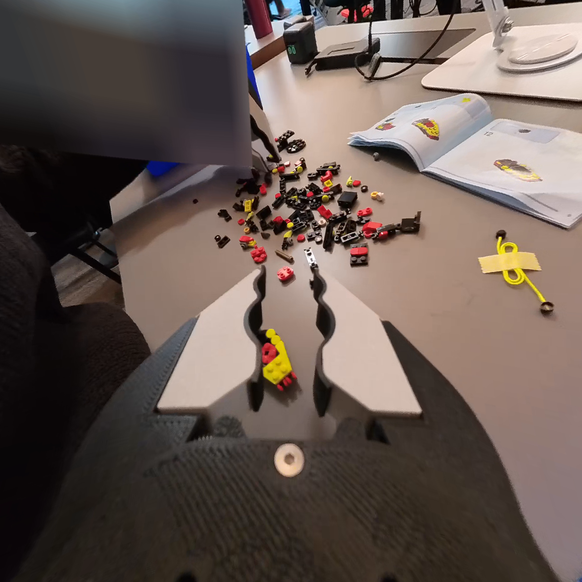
With the spot at pixel <188, 334> as zero, what's the depth of the spot at pixel <52, 410> in centimeters? The spot at pixel <52, 410> is more remote from the camera than the spot at pixel <188, 334> by 8.3 cm.
I'd like to know the distance between the spot at pixel <505, 18> and the spot at pixel <62, 366>. Measure in centimeters. A straight line from the spot at pixel <505, 18> to the spot at pixel <62, 366> would be 64.5 cm long.
The spot at pixel <295, 81> and the spot at pixel <507, 276>: which one is nearer to the camera? Between the spot at pixel <295, 81> and the spot at pixel <507, 276>, the one that comes first in depth is the spot at pixel <507, 276>.
